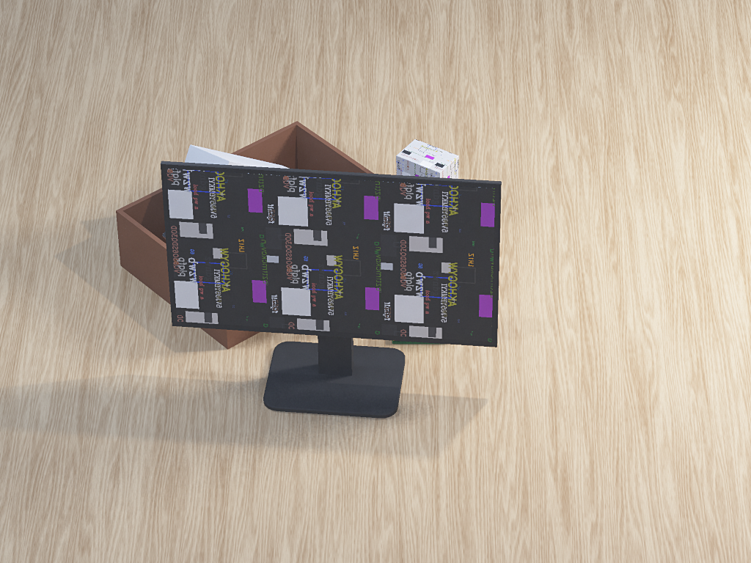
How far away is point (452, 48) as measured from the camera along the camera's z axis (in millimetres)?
5220

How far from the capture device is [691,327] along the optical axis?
4.558 meters

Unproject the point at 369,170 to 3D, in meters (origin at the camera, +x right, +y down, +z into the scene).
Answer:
(-0.011, -0.193, 4.710)

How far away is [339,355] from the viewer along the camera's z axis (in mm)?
4429

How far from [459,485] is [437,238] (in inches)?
15.34

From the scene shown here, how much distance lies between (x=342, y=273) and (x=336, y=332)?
125mm

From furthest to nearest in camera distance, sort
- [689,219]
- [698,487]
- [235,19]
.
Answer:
[235,19] > [689,219] > [698,487]

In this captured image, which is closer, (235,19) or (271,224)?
(271,224)

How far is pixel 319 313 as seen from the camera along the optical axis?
14.317ft

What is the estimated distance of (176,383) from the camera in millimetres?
4457

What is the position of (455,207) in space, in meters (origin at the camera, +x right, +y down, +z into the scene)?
(0.124, -0.114, 4.200)

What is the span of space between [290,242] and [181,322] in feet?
0.848

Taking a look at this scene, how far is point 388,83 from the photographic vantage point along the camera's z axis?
5.129m

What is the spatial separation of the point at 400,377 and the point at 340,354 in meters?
0.108

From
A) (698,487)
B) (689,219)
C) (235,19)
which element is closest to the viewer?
(698,487)

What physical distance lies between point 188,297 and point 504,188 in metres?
0.750

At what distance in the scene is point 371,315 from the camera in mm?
4354

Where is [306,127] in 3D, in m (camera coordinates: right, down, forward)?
(-0.123, -0.272, 4.811)

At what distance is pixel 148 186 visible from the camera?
4.880 m

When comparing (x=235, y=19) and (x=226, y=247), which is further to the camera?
(x=235, y=19)

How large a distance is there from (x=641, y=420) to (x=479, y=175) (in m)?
0.709

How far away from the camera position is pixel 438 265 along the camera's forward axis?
14.023 ft
